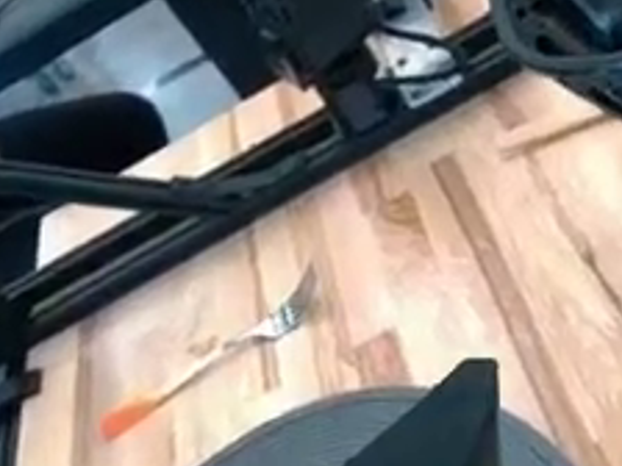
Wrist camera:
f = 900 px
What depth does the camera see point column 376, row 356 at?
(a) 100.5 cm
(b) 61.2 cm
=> (b) 61.2 cm
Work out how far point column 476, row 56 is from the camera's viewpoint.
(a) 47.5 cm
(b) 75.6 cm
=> (b) 75.6 cm
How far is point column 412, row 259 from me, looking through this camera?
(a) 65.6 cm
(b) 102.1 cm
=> (a) 65.6 cm
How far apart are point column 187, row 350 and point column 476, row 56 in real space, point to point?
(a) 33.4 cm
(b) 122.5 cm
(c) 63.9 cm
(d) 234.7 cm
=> (a) 33.4 cm
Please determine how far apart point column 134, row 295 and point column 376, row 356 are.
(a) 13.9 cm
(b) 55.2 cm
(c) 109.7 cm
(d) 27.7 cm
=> (d) 27.7 cm
